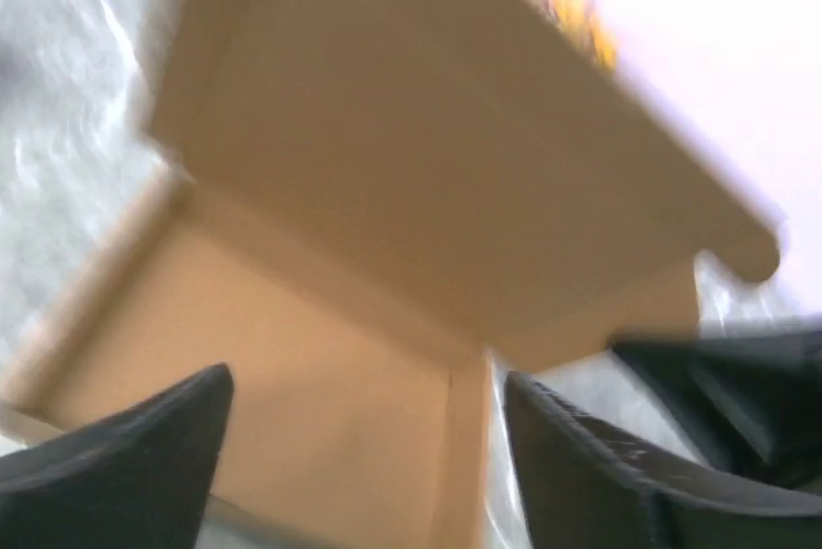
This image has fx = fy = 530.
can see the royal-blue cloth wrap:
no
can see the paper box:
yes
